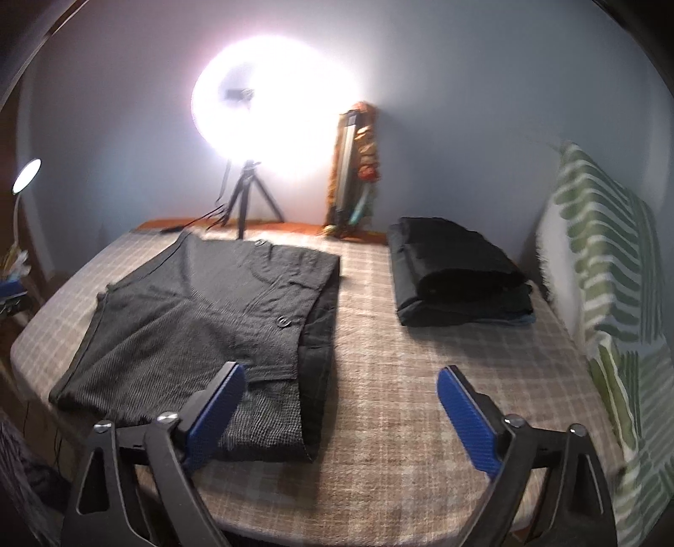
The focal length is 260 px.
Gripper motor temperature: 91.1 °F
depth from camera for the point at column 400, row 358 -> 33.2 cm
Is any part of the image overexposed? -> Yes, around the bright light at the back.
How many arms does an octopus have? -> An octopus has eight arms.
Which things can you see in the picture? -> There is a dark grey garment, a pile of folded dark cloth, a tripod, a bright light, a small lamp, a green and white patterned fabric item, a plaid cloth and a gripper with blue pads.
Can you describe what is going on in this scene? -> A two-jawed gripper is held over a surface covered with a plaid cloth. A dark grey garment lies on the left and a stack of folded dark cloth sits on the right. Behind them, a bright light glows against a plain wall.
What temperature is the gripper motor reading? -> 91.1 °F
Is point column 135, row 182 nearer to the point the photo was taken from than the tripod at column 244, row 200? -> No
Camera distance of point column 553, row 214? -> 47.3 cm
